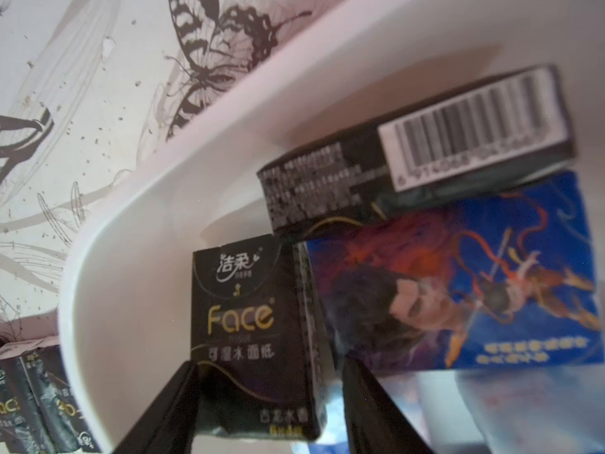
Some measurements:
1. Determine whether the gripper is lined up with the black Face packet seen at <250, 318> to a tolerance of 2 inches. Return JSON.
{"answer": true}
